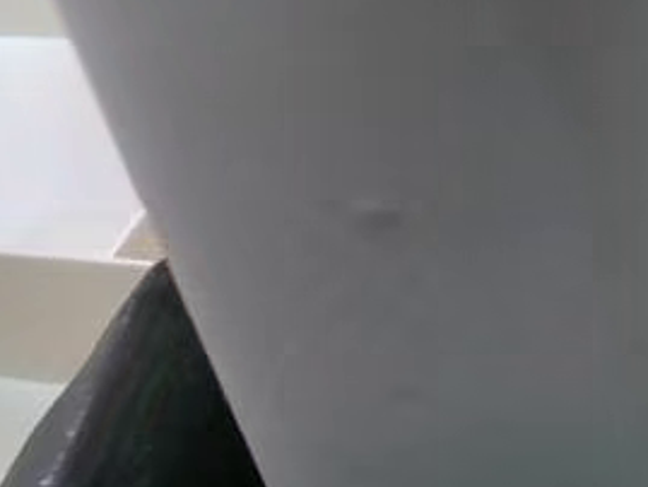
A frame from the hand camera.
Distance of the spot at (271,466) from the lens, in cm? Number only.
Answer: 6.2
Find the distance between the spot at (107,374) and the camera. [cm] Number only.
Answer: 6.6
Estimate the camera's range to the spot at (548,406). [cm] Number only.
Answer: 5.2
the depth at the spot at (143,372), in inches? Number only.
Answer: 2.5
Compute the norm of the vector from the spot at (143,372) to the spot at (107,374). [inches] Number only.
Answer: 0.1
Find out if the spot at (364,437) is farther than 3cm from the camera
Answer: yep
